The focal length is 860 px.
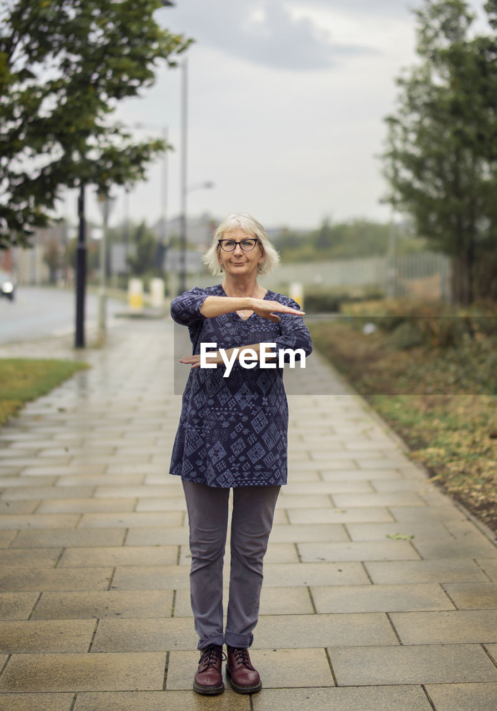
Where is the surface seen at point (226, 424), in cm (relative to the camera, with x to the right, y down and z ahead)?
(-8, 24, 305)

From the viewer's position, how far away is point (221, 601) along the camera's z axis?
3197 mm

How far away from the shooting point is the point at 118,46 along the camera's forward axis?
9.31 metres

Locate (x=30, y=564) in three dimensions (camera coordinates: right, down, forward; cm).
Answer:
(-112, 107, 443)

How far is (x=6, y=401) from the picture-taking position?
946cm

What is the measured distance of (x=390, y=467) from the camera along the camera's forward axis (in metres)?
6.64

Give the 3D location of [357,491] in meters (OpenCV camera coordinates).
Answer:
(0.75, 0.93, 5.94)

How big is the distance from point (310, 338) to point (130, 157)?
7.21 m

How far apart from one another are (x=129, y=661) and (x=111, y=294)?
174 ft

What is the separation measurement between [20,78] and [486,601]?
7231 millimetres

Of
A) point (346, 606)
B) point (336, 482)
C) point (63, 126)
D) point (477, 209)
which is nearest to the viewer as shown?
point (346, 606)

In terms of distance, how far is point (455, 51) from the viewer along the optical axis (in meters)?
11.4

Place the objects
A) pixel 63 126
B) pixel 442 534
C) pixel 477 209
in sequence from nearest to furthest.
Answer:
pixel 442 534 < pixel 63 126 < pixel 477 209

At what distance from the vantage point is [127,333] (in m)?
20.8

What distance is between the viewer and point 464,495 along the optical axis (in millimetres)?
5688

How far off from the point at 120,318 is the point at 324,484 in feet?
73.2

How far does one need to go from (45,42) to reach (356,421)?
5088 millimetres

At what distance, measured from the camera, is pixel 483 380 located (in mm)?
9977

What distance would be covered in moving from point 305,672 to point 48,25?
7642mm

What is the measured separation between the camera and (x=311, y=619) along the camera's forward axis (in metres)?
3.75

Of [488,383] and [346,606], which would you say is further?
[488,383]

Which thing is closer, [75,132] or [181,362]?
[181,362]

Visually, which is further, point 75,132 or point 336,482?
point 75,132
